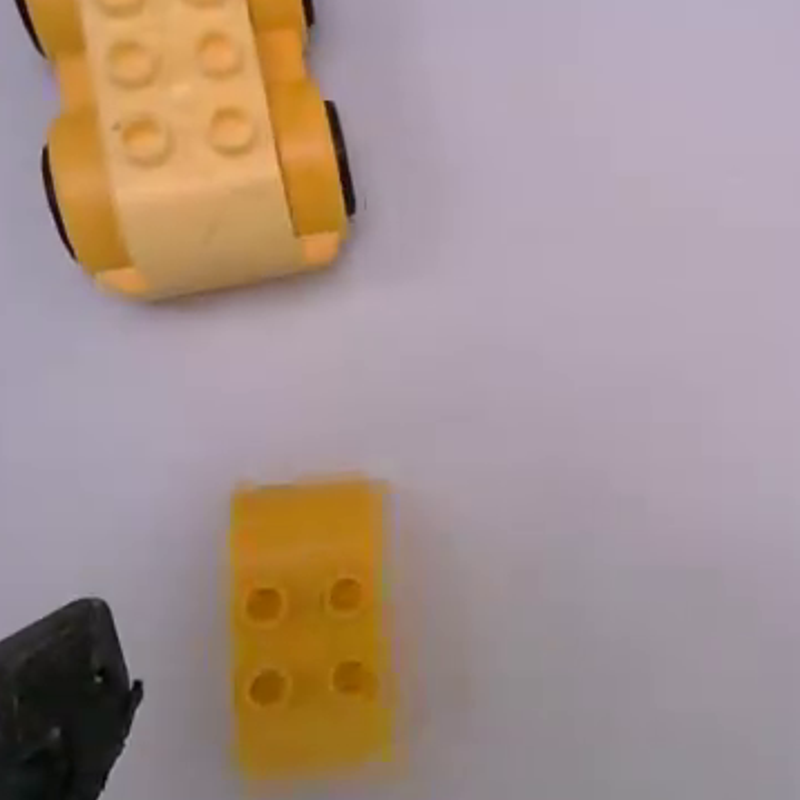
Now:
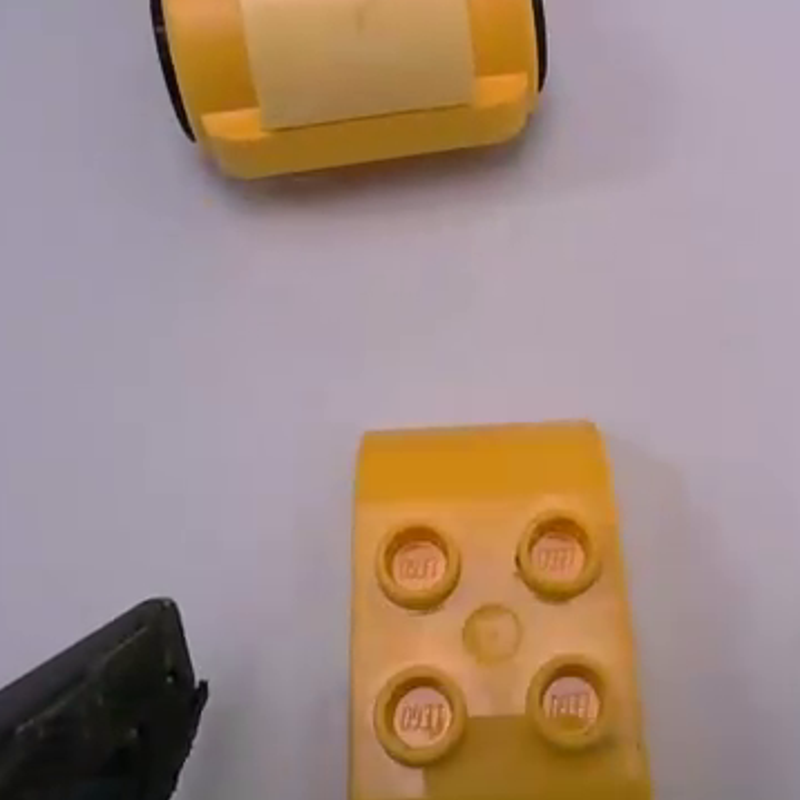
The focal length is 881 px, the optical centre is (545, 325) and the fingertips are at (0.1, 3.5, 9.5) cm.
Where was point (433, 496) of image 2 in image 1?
[276, 548]
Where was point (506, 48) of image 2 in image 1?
[318, 210]
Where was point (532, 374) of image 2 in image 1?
[347, 427]
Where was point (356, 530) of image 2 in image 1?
[229, 571]
